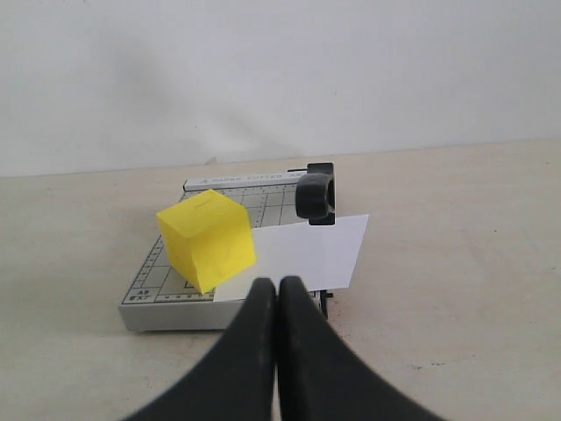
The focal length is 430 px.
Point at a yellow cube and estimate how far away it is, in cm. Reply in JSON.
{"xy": [205, 228], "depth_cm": 36.2}
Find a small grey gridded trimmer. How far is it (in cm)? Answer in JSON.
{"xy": [160, 302], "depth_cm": 38.3}
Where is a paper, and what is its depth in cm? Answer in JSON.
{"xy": [320, 254], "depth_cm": 40.8}
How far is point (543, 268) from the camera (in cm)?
41.0
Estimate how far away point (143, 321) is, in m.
0.392
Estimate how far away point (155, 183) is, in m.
0.689
